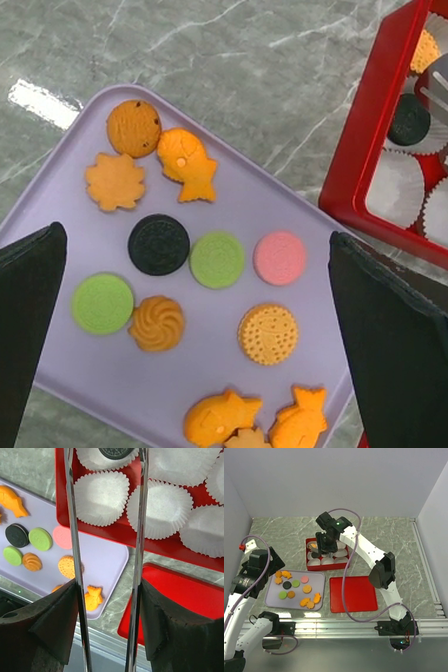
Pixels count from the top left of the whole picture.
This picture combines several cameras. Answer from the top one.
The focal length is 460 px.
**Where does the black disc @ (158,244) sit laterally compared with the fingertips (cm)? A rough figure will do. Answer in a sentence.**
The lateral offset of the black disc @ (158,244) from the gripper fingertips is 4 cm left.

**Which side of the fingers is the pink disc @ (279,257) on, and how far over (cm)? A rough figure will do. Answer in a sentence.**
The lateral move that lines the hand up with the pink disc @ (279,257) is 6 cm right.

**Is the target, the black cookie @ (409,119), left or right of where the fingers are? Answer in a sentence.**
The side of the gripper that the black cookie @ (409,119) is on is the right.

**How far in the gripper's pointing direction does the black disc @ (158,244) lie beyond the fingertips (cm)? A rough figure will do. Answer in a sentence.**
The black disc @ (158,244) lies ahead of the gripper tips, along the gripper axis, by 10 cm.

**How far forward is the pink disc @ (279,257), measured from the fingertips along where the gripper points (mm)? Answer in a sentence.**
Moving straight along its axis, the tool tip reaches the level of the pink disc @ (279,257) after 112 mm.

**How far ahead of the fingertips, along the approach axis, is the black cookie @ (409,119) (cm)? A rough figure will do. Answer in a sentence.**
Along where the gripper points, the separation between its tips and the black cookie @ (409,119) is 22 cm.

